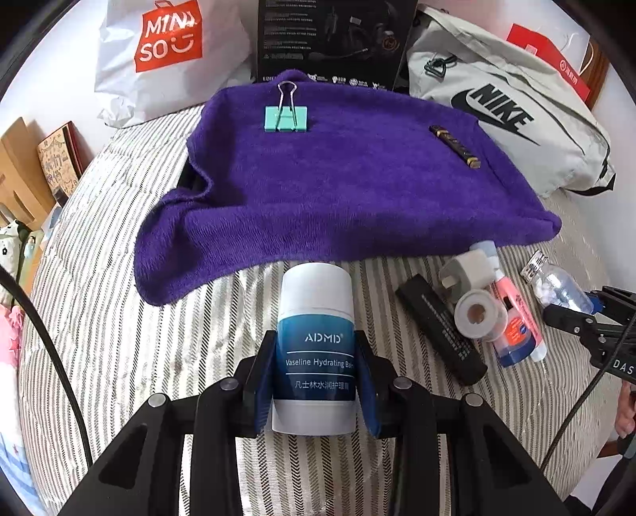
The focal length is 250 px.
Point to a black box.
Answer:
(329,35)

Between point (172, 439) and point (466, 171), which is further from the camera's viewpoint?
point (466, 171)

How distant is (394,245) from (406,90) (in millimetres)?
369

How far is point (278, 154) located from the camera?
0.189 metres

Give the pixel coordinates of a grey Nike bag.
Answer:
(505, 115)

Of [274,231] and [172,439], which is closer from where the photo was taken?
[172,439]

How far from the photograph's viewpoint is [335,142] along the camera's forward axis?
0.205m

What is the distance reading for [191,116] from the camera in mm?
235

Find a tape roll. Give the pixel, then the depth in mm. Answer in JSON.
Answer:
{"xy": [475, 313], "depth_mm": 116}

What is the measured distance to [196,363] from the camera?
0.380 ft

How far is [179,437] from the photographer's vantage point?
6.2 cm

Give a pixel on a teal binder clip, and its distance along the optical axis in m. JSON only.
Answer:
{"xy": [285, 117], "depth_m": 0.201}

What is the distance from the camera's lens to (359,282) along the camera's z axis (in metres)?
0.147

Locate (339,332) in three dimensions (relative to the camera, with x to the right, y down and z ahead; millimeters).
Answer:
(10, 23, 97)

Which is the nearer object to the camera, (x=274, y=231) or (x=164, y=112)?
(x=274, y=231)

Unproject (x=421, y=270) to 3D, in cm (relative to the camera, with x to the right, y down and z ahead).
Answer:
(7.3, -0.4, 15.5)

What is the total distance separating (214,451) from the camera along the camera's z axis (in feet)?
0.157

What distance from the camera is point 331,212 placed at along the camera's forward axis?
12.3cm

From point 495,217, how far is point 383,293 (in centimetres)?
10.4

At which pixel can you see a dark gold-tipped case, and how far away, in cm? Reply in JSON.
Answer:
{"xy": [455, 146], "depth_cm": 22.5}

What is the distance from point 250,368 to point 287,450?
5.3cm

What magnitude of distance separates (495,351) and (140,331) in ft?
0.770

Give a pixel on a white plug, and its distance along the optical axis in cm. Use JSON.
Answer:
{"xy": [469, 272], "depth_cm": 12.8}
